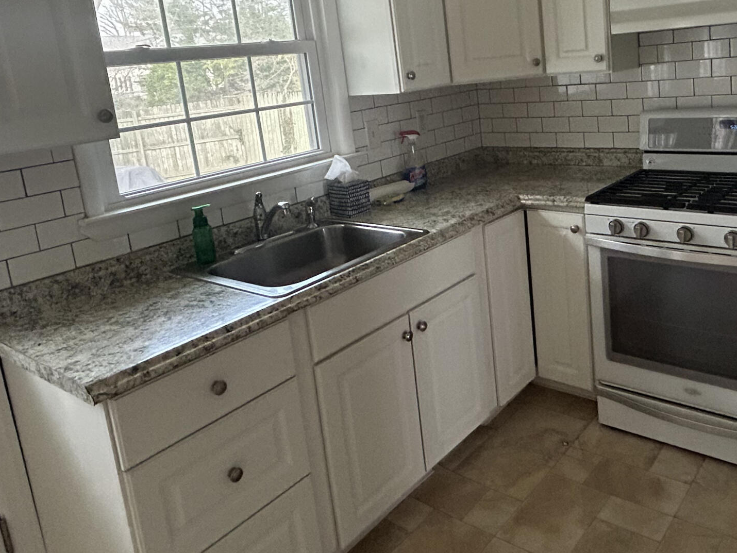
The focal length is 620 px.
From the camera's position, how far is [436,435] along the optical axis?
2249 millimetres

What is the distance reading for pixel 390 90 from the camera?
7.69 ft

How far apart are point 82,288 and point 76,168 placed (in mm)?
329

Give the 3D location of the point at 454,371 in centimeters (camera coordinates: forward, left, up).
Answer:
(228, -33, -32)

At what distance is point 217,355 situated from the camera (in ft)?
5.24

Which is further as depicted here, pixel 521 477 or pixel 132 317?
pixel 521 477

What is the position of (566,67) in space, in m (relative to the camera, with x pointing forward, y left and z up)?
(2.35, -0.81, 0.86)

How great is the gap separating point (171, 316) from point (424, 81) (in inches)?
49.8

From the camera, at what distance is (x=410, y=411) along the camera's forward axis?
2.14 metres

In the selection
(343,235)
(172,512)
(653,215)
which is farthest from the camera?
(343,235)

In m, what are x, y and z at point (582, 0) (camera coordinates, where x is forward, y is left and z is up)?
(2.20, -0.84, 1.08)

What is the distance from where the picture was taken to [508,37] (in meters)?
2.41

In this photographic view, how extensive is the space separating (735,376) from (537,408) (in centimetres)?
87

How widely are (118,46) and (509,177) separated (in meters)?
1.60

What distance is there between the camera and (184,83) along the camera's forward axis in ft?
7.01

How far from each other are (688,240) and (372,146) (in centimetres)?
136

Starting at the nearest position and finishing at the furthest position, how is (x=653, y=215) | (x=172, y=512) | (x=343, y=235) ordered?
(x=172, y=512) → (x=653, y=215) → (x=343, y=235)

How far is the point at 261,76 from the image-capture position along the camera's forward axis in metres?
2.32

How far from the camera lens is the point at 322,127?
99.9 inches

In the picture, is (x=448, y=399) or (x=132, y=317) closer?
(x=132, y=317)

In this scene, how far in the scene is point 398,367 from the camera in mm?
2057

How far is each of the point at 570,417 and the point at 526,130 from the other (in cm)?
131
